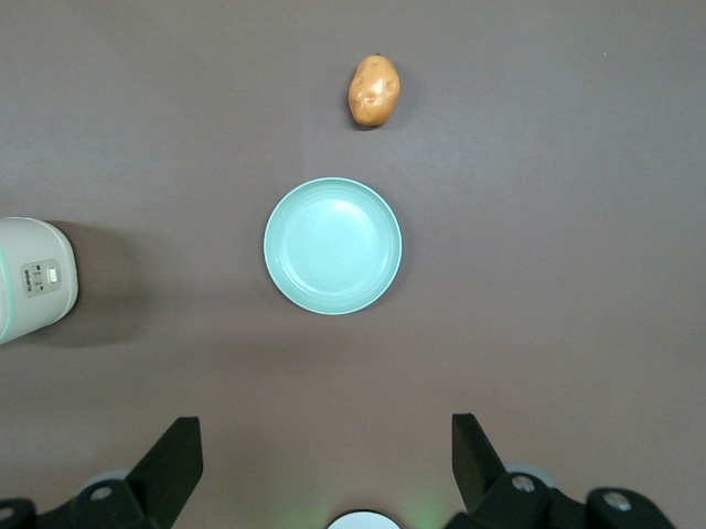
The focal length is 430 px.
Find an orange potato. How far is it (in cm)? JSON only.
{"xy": [375, 92], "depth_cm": 55.3}
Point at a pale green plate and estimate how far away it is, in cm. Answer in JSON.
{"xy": [332, 246], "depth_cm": 62.4}
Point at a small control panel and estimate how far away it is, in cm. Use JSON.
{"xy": [43, 280], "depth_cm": 54.9}
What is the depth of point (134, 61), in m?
0.60
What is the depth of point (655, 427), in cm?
67.1
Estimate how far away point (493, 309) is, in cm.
64.6
